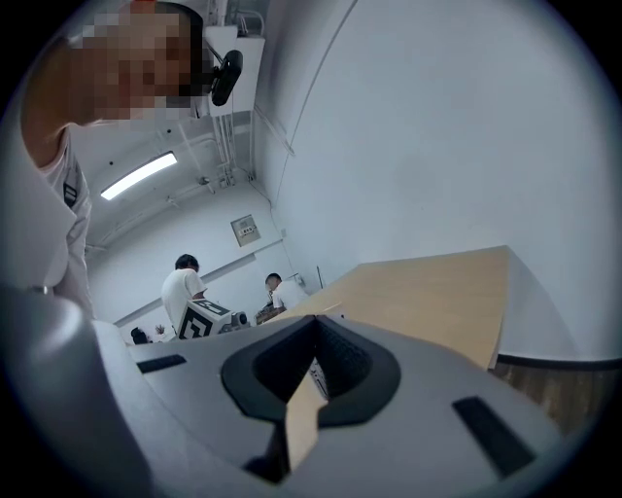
the point at (312, 282) depth estimate: 2.6 metres.
the point at (422, 218) camera depth: 0.6 metres.
range to the point at (291, 263): 2.9 metres.
the point at (397, 299) camera depth: 0.5 metres.
